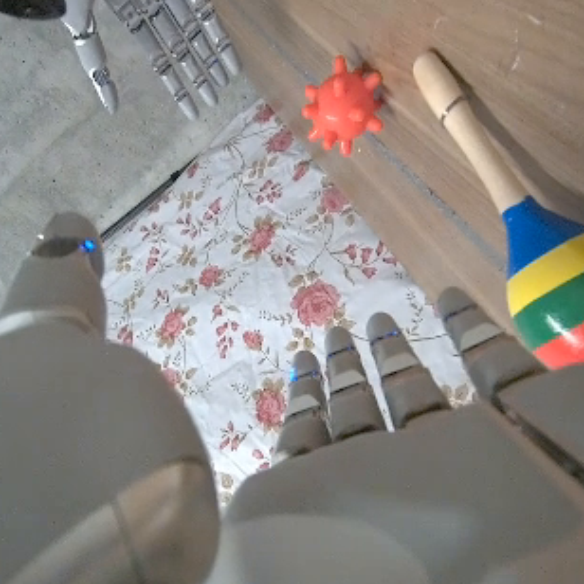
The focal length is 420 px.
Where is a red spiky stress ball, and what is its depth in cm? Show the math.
Pixel: (344, 105)
Edge pixels: (305, 89), (381, 123)
Size in pixels = sqrt((381 - 305)**2 + (123 - 89)**2) = 83 px
Real size ~ 6.9 cm
Distance from the camera = focal length * real size / size in pixels = 420 * 6.9 / 83 = 34.9 cm
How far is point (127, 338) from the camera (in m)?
0.91
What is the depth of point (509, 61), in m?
0.20
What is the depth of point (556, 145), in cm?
20.4
